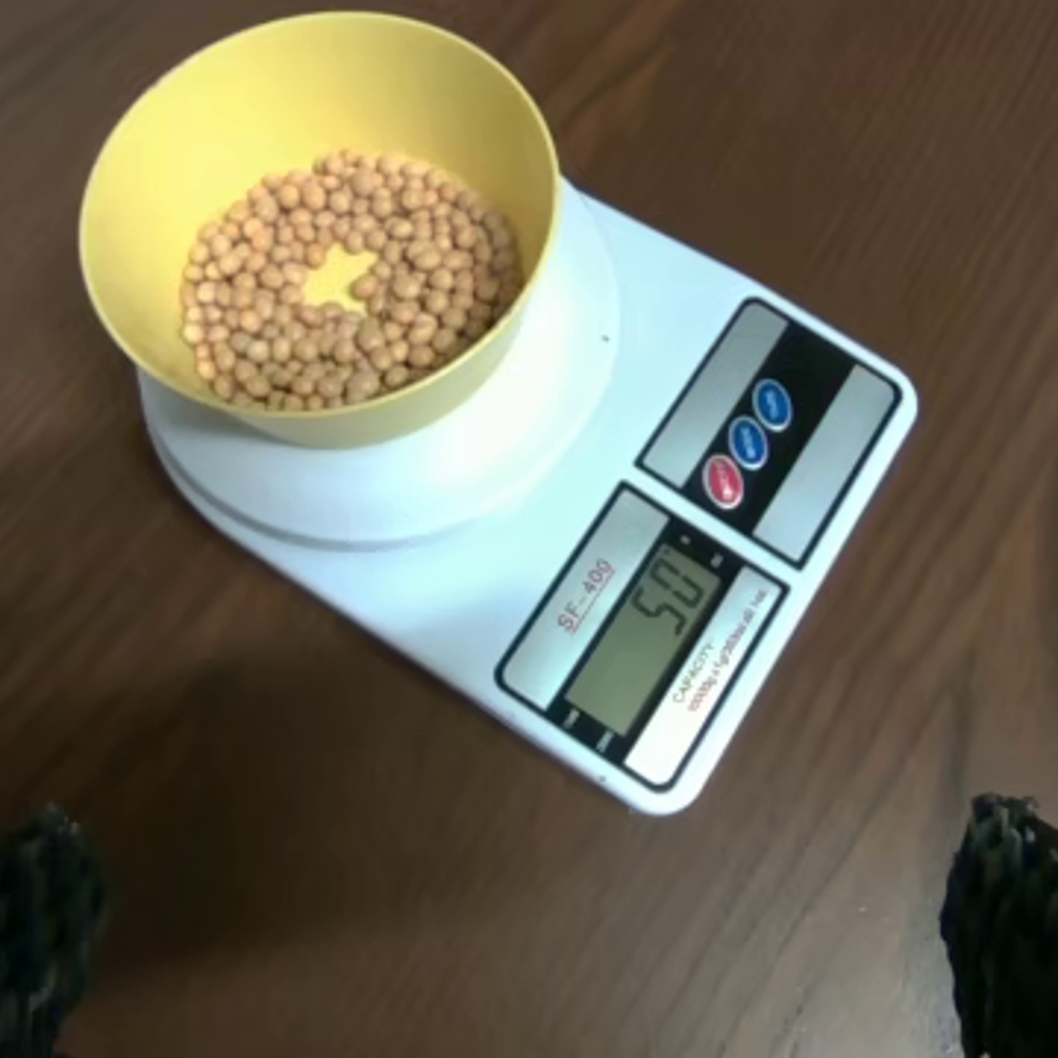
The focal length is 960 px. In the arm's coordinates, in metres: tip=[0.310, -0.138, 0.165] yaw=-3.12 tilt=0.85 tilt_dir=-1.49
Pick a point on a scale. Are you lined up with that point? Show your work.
Scale: pixel (577, 545)
Where the gripper would land if lowered vertically: (564, 899)
Offset right in the image ≈ 0.004 m
Offset up in the image ≈ 0.092 m
Image right, in the arm's axes = (cos(yaw), sin(yaw)) = (cos(-3.12), sin(-3.12)) = (-1.000, -0.022)
Image up, in the arm's axes = (-sin(yaw), cos(yaw)) = (0.022, -1.000)
Move = offset right × image right + offset up × image up = 0.004 × (-1.000, -0.022) + 0.092 × (0.022, -1.000) = (-0.002, -0.092) m
Target = tip + move = (0.310, -0.138) + (-0.002, -0.092) = (0.308, -0.230) m
Length of the move = √((-0.002)² + (-0.092)²) = 0.092 m
Lined up (within 0.02 m)? 0.092 ≥ 0.02, so no
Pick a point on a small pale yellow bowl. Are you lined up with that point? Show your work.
Small pale yellow bowl: pixel (324, 83)
Where the gripper would land if lowered vertically: (564, 899)
Offset right in the image ≈ -0.064 m
Offset up in the image ≈ 0.209 m
Image right, in the arm's axes = (cos(yaw), sin(yaw)) = (cos(-3.12), sin(-3.12)) = (-1.000, -0.022)
Image up, in the arm's axes = (-sin(yaw), cos(yaw)) = (0.022, -1.000)
Move = offset right × image right + offset up × image up = -0.064 × (-1.000, -0.022) + 0.209 × (0.022, -1.000) = (0.069, -0.208) m
Target = tip + move = (0.310, -0.138) + (0.069, -0.208) = (0.379, -0.346) m
Length of the move = √(0.069² + (-0.208)²) = 0.219 m
Lined up (within 0.02 m)? 0.219 ≥ 0.02, so no
